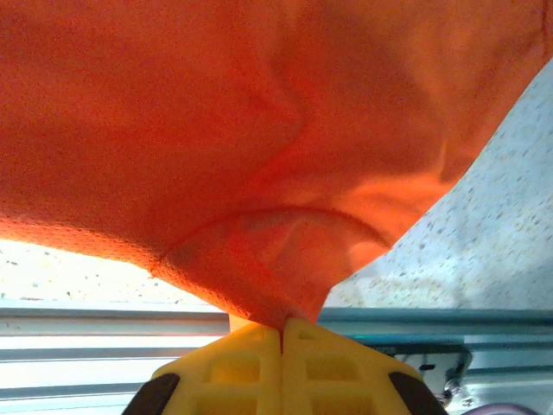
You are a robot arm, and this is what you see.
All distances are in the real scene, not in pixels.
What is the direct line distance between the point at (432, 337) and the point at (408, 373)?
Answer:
24.1 cm
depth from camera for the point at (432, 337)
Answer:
27.0 cm
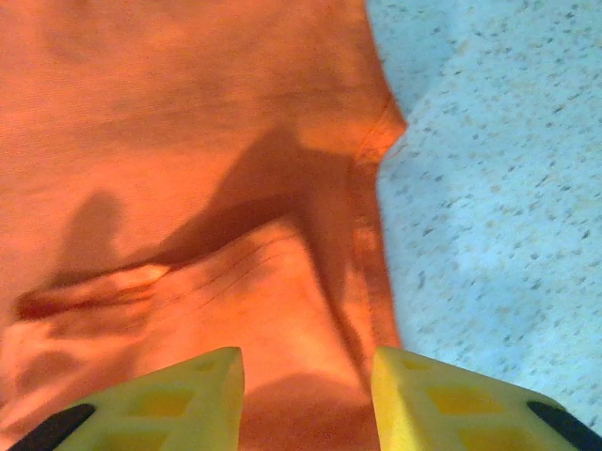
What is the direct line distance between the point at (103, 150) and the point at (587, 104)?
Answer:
23.2 cm
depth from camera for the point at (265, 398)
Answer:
17.3 cm
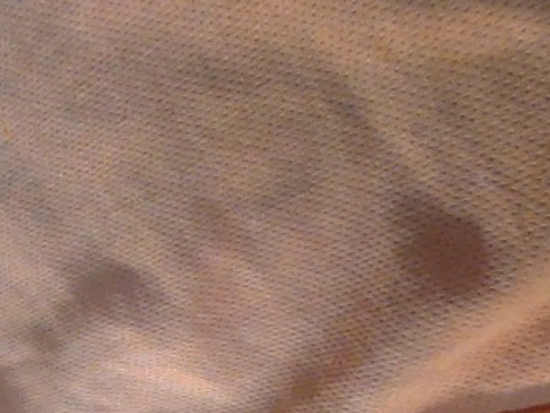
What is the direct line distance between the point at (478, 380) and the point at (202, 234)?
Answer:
6.3 cm
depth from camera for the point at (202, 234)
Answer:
12.9 cm
